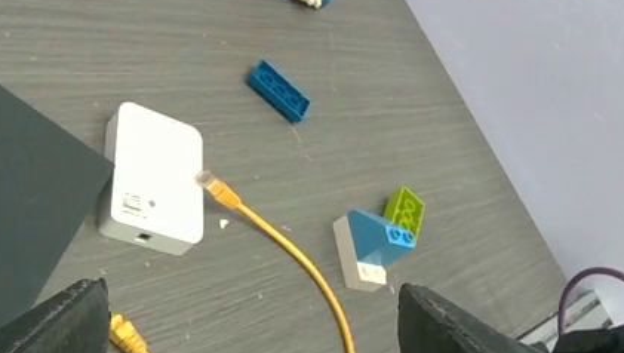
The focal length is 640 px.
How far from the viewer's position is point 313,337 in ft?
1.618

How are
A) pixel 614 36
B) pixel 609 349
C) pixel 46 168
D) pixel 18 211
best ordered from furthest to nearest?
pixel 614 36, pixel 609 349, pixel 46 168, pixel 18 211

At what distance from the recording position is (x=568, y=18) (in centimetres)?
85.1

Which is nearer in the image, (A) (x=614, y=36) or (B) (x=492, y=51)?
(A) (x=614, y=36)

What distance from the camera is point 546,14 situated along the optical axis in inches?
34.14

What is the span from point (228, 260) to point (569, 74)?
57.6cm

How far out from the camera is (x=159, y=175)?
0.443 m

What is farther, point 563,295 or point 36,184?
point 563,295

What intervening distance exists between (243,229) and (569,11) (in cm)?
57.0

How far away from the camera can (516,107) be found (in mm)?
899

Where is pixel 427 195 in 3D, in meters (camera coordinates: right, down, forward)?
(0.126, 0.022, 0.721)

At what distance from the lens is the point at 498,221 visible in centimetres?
80.0

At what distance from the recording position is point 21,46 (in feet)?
1.478

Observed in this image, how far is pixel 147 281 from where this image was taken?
419 mm

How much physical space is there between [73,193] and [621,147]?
68.7 centimetres

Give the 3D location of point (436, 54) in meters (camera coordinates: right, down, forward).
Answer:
(0.179, -0.176, 0.962)

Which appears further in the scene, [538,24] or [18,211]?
[538,24]

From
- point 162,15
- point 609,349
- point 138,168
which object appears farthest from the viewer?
point 162,15

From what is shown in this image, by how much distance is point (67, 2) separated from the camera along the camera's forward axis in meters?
0.504

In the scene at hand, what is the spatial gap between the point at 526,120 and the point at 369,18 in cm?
25.3

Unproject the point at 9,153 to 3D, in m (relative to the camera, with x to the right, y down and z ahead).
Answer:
(-0.182, -0.014, 0.372)

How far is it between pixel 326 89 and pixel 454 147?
0.215m

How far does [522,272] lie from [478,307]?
0.133 m
